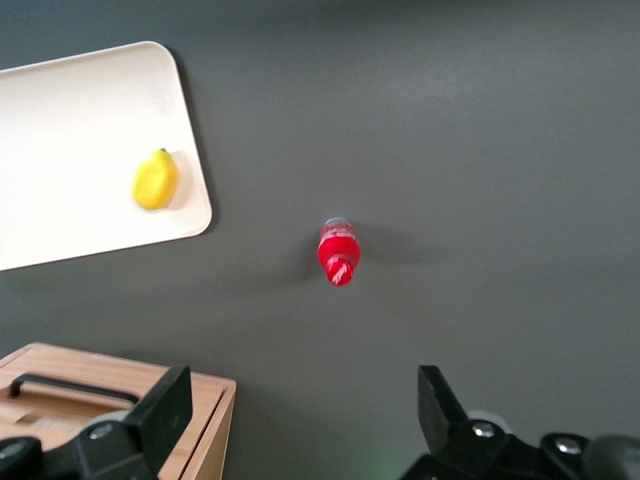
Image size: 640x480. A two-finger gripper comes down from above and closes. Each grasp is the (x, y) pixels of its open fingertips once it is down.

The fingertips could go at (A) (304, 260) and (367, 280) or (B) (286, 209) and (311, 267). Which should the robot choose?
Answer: A

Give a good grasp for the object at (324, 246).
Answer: [[312, 262], [361, 255]]

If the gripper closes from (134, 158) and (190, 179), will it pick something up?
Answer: Yes

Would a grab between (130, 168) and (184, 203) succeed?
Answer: Yes

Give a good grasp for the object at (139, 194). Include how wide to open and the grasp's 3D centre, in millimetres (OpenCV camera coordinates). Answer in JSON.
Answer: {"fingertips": [[140, 153], [178, 206]], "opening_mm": 87, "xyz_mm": [-229, -84, 535]}

